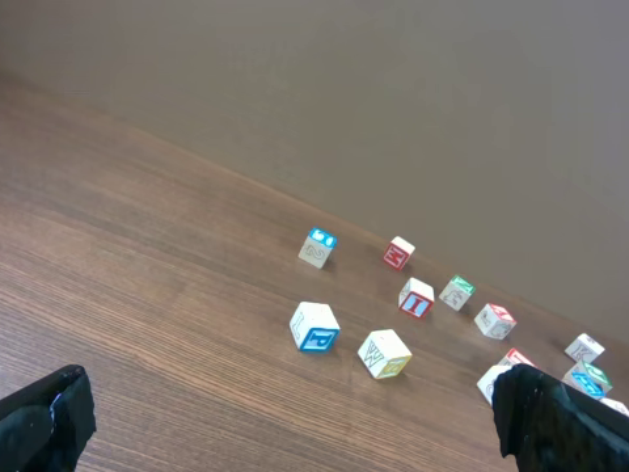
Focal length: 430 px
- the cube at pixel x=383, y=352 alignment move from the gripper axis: 70 millimeters to the right / 178 millimeters down
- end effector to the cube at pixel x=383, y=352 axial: 215 millimeters
